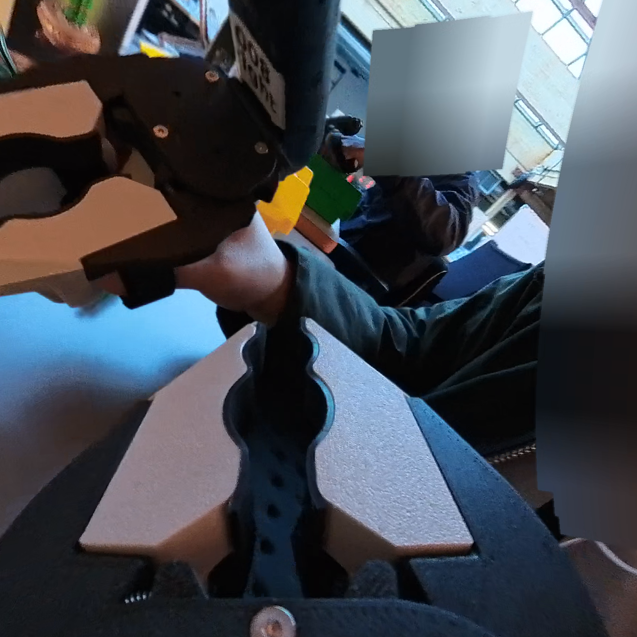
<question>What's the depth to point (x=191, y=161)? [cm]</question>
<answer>16.4 cm</answer>
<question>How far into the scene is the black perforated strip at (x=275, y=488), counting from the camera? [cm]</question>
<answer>21.5 cm</answer>
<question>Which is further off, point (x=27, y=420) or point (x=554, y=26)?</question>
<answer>point (x=554, y=26)</answer>
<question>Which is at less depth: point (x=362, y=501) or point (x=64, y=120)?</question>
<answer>point (x=362, y=501)</answer>
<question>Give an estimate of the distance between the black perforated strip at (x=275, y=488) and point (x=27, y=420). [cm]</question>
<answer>13.1 cm</answer>
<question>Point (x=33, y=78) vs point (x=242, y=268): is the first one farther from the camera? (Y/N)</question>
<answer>N</answer>
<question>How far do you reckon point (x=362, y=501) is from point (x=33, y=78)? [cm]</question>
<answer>19.2 cm</answer>
